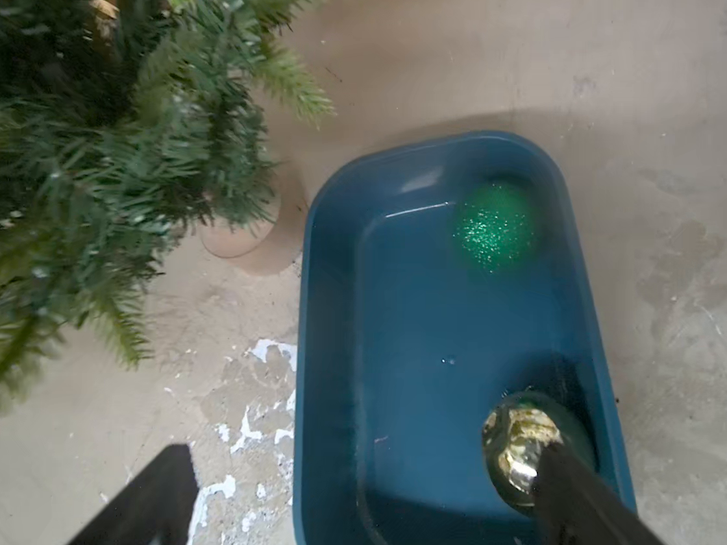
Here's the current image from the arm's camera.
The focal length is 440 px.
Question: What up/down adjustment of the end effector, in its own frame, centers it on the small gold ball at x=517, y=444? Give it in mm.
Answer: down 107 mm

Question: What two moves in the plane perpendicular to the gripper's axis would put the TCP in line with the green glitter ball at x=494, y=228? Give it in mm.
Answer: right 82 mm, then down 39 mm

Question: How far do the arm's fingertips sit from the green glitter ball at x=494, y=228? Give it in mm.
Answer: 205 mm

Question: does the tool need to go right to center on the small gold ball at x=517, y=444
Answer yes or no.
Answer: yes

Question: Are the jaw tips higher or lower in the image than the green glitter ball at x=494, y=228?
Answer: lower

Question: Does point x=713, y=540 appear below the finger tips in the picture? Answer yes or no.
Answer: yes

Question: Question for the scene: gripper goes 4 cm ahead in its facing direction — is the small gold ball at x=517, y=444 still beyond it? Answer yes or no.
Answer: yes

